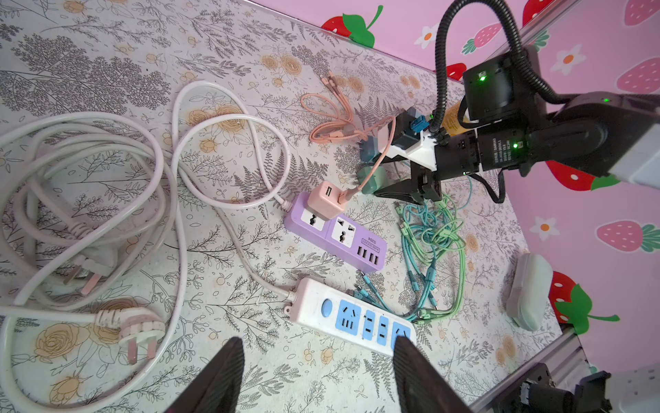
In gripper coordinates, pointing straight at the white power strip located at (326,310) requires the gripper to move down.
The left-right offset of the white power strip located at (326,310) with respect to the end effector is 0.4 inches right.
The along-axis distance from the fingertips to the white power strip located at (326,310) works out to 5.8 inches.
